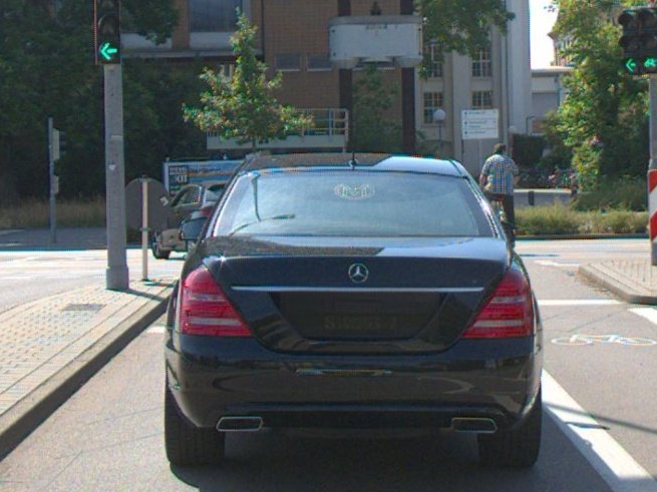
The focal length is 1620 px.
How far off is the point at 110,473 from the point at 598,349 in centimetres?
612

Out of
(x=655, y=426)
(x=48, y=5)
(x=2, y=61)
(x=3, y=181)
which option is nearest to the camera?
(x=655, y=426)

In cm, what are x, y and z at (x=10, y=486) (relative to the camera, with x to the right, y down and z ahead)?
(-146, 105, 757)

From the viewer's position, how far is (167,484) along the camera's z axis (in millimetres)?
7393

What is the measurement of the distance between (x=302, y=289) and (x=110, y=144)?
5729cm

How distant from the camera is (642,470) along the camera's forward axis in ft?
26.5

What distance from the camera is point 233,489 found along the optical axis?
7.10 metres

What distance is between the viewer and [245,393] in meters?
7.00

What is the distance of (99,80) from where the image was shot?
57355 millimetres

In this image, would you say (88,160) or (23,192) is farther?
(23,192)

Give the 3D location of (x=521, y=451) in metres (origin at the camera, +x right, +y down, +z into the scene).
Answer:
(0.93, 0.94, 7.85)

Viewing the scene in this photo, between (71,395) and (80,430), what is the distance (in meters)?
1.29

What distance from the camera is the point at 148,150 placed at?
206ft

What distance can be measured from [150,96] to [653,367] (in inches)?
1859

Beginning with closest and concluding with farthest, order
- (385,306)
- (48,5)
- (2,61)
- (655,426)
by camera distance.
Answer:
(385,306) < (655,426) < (2,61) < (48,5)

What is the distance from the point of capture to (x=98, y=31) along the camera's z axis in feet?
187

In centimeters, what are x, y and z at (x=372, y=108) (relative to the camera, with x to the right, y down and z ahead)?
(184, -550, 6805)

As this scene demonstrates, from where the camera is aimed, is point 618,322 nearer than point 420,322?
No

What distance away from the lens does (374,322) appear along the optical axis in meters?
7.11

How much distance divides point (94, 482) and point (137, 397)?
2683 millimetres

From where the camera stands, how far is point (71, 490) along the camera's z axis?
750 cm

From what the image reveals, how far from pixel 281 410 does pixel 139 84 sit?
5229 cm
